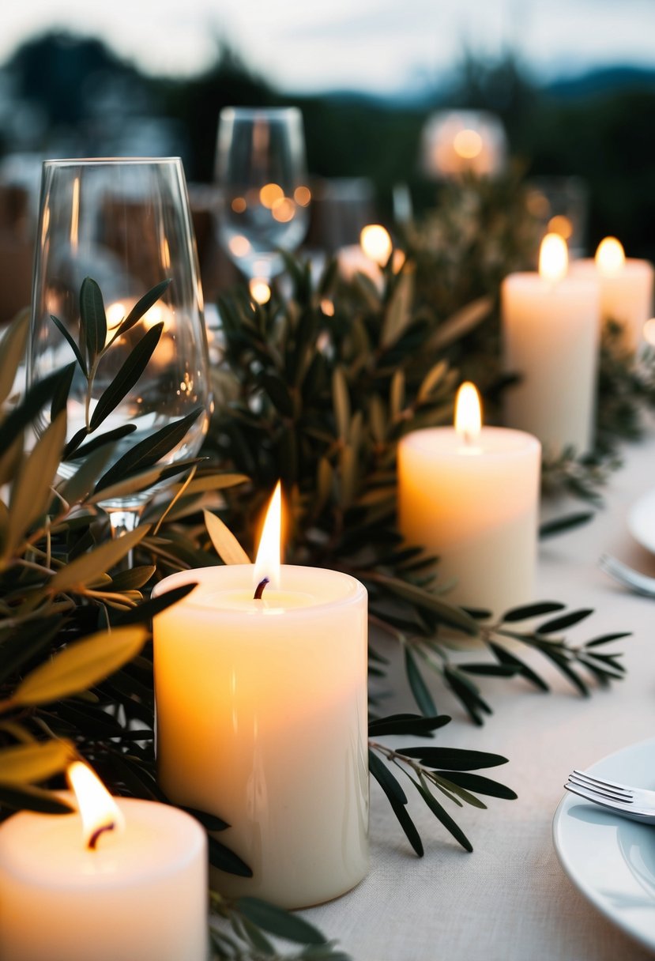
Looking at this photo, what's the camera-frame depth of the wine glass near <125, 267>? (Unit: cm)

70.2 centimetres

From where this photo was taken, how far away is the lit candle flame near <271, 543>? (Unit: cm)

59.3 centimetres

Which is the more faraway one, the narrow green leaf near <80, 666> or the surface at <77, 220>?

the surface at <77, 220>

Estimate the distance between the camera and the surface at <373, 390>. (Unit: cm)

90.7 centimetres

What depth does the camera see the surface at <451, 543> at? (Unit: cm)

79.8 centimetres

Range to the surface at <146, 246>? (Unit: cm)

68.6 centimetres

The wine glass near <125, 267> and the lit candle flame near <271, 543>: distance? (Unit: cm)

17.1 centimetres

